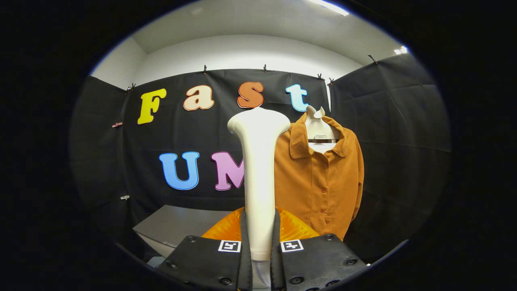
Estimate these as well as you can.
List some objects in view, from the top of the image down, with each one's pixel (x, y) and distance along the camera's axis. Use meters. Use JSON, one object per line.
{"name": "orange letter s", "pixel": [250, 96], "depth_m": 0.891}
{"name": "black curtain", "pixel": [177, 130], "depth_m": 0.763}
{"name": "blue letter U", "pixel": [168, 160], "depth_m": 0.742}
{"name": "pink letter M", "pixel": [225, 166], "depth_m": 0.862}
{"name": "brown button-up shirt", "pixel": [324, 190], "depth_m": 0.401}

